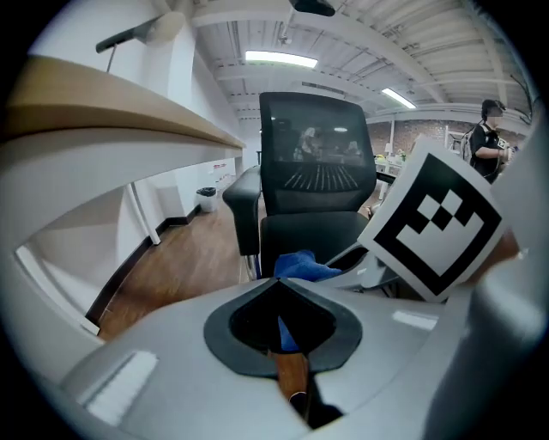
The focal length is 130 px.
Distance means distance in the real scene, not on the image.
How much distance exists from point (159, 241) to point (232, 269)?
0.85 m

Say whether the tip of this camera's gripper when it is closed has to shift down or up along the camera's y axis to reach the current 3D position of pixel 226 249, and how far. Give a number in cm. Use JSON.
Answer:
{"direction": "down", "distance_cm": 22.8}

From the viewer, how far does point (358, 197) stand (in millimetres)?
519

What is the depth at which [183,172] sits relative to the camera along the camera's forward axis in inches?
48.19

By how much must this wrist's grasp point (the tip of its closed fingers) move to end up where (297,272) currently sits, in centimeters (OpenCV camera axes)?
(2.2, 2.3, 5.2)

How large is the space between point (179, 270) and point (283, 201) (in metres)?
0.89

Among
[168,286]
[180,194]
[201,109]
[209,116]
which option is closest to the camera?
[168,286]

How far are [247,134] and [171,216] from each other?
4.56 meters

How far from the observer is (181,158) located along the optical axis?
0.529 feet

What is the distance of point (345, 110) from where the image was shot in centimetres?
45.0

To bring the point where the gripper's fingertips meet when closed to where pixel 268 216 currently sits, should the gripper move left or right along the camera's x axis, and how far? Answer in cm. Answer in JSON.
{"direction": "left", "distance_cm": 3.6}

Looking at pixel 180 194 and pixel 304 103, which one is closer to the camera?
pixel 304 103

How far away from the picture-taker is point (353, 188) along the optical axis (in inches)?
19.52

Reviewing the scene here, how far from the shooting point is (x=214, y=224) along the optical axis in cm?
136.6

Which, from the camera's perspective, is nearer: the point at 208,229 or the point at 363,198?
the point at 363,198

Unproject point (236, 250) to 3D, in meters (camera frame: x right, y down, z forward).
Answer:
(-0.311, 0.284, 1.009)

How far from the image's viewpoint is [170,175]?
1.06 m

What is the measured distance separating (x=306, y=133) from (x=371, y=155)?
0.30m

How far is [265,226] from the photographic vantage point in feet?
1.58

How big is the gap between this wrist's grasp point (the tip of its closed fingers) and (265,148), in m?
0.43

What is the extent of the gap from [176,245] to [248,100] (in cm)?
500.3

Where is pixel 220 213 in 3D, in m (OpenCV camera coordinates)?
(-0.712, -0.027, 1.616)

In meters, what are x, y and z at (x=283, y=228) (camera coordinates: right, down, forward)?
(0.033, 0.046, 0.475)

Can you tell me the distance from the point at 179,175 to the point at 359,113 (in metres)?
1.58

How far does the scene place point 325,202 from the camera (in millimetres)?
536

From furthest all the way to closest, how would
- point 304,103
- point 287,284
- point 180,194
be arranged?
point 180,194 → point 304,103 → point 287,284

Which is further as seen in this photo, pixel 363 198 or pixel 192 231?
pixel 192 231
